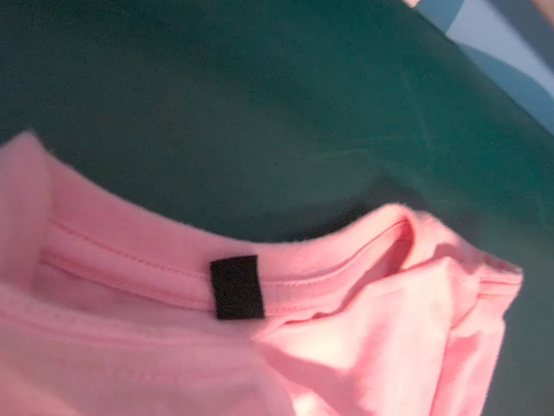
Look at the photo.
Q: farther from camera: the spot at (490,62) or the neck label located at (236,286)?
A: spot at (490,62)
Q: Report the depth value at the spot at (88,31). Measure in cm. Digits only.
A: 9.6
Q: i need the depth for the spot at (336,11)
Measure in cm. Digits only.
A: 14.2
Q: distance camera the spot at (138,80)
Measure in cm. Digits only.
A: 10.3
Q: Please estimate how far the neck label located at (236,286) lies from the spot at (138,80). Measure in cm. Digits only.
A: 6.6
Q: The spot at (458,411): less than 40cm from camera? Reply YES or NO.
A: YES
